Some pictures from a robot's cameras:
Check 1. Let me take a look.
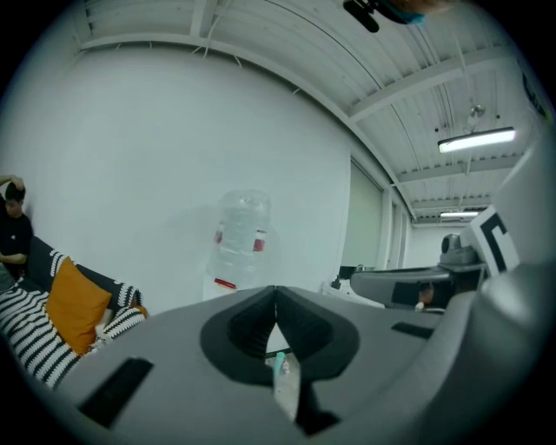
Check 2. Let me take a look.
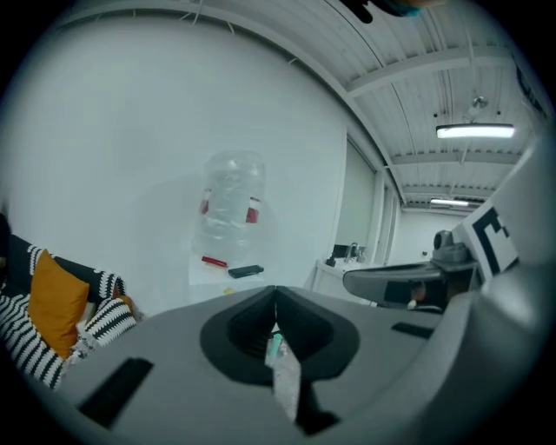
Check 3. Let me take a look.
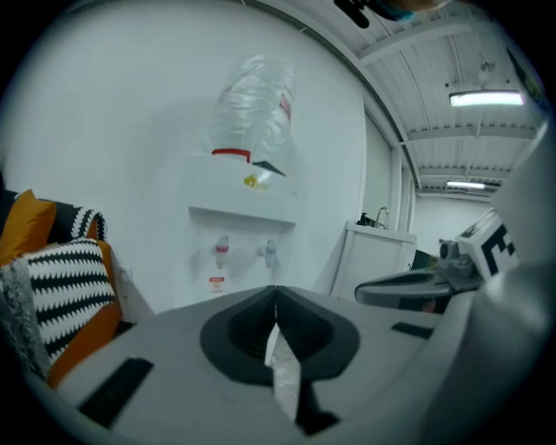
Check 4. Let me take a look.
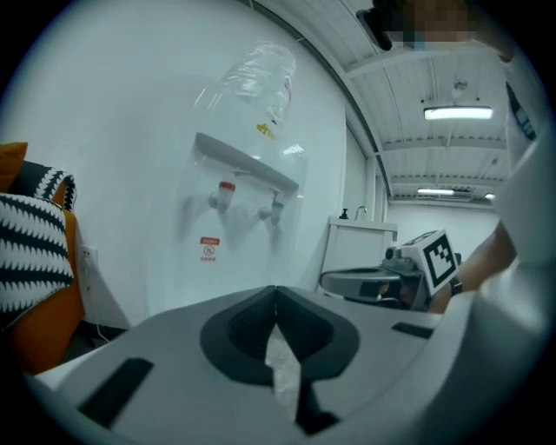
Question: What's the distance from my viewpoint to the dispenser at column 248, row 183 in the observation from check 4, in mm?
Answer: 260 millimeters.

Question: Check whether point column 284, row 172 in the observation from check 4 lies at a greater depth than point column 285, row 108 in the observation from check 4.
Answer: No.

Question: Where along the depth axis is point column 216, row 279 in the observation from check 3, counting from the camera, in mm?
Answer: 277 millimeters.

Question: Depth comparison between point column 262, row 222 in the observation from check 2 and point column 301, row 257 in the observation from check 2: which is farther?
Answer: Point column 301, row 257 in the observation from check 2.

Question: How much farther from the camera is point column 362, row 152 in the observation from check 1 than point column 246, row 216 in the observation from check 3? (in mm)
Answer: 1411 millimeters.

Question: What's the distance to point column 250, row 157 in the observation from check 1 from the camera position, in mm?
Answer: 876 millimeters.

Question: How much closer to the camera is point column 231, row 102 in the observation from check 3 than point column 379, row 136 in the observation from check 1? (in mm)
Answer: 1222 millimeters.

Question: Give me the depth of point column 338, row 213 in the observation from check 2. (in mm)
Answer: 1305 millimeters.

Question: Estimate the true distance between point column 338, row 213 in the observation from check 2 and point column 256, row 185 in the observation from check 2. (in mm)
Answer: 1071 millimeters.

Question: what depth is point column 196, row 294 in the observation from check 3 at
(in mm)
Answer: 251 millimeters.

